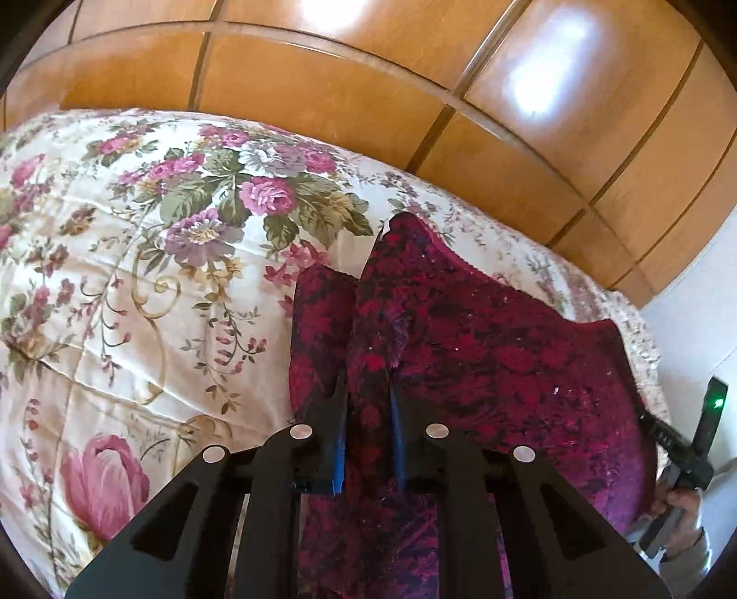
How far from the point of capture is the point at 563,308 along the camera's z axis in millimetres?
392

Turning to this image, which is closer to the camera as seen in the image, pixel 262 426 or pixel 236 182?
pixel 262 426

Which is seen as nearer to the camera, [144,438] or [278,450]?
[278,450]

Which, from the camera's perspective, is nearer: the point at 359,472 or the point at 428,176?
the point at 359,472

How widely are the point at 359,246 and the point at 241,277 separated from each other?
0.111m

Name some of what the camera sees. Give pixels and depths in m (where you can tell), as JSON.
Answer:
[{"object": "white wall", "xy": [700, 323]}, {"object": "floral bedspread", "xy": [138, 277], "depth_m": 0.148}, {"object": "wooden panelled wall", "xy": [369, 83], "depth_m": 0.343}, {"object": "dark red patterned garment", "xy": [484, 350]}]

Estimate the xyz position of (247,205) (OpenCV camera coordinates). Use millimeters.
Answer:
(-107, -90, 224)

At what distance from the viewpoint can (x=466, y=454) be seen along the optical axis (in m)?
0.067

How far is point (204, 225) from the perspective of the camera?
0.643ft

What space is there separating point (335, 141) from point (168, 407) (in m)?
0.458

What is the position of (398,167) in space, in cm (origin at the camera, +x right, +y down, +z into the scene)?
(5.5, -25.3, 46.7)

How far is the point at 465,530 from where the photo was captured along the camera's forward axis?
0.043m

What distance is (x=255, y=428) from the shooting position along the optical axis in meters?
0.134

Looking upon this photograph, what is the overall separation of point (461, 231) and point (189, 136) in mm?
366

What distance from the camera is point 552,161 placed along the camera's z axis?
429 mm

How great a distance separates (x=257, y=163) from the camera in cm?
25.8

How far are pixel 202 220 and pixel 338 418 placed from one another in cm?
19.9

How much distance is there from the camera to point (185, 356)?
0.137 meters
